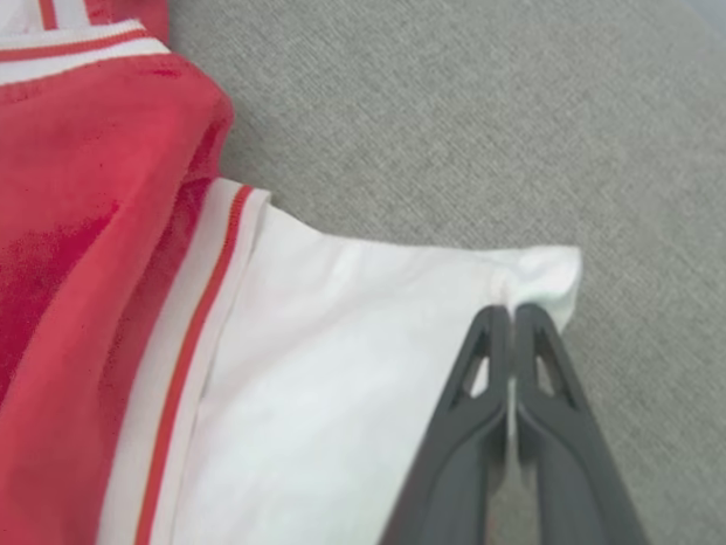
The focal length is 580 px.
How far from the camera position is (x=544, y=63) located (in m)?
0.21

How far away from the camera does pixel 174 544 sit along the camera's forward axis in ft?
0.49

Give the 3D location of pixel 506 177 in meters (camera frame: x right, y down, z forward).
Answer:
(0.050, -0.034, 0.195)

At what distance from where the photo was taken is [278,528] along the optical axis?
0.480ft

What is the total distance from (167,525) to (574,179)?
0.529 ft

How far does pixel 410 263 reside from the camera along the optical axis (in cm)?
17.6

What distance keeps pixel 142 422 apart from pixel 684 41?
242 mm

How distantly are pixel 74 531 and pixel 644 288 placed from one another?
173 millimetres

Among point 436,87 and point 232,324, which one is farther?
point 436,87

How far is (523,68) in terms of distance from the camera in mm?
211

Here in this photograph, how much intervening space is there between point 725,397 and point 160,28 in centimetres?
22.4

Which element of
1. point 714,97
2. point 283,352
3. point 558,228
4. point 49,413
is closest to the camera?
point 49,413

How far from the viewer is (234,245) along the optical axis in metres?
0.18

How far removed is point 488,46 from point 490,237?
0.08m

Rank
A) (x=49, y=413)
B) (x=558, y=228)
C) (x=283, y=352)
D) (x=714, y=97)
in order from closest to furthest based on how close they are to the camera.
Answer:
(x=49, y=413), (x=283, y=352), (x=558, y=228), (x=714, y=97)

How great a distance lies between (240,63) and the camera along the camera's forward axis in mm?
209

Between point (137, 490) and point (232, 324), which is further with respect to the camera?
point (232, 324)

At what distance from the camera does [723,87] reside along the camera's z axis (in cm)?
21.3

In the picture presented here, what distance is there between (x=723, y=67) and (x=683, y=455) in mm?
166

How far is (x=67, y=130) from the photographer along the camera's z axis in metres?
0.16

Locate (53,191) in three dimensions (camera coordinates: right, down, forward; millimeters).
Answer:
(-72, -19, 158)

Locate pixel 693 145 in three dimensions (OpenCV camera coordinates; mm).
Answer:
(129, -51, 203)

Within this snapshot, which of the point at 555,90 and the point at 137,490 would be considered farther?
the point at 555,90
